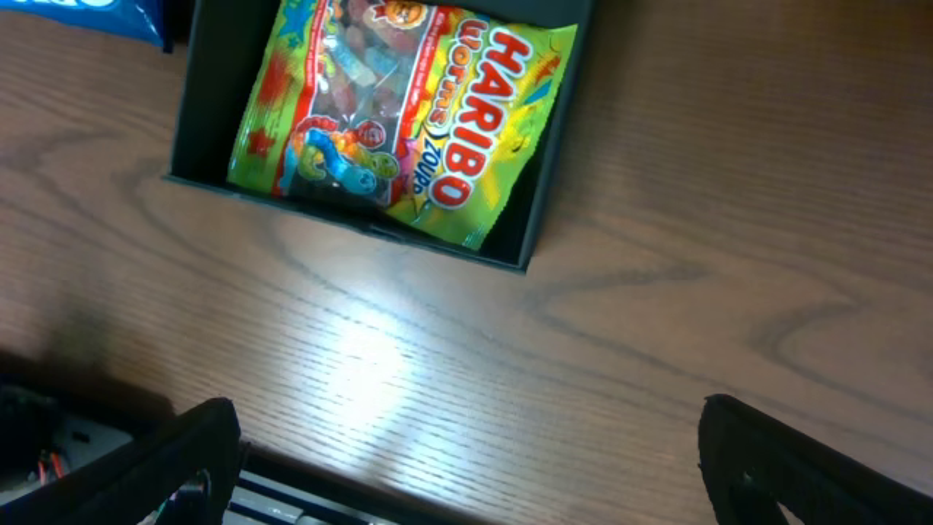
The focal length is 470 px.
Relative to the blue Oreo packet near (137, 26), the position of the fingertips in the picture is lower.
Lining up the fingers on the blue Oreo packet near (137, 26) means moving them 21.2 cm left and 8.3 cm up.
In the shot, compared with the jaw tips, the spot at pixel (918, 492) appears lower.
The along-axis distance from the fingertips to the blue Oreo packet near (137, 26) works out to 26.5 cm.
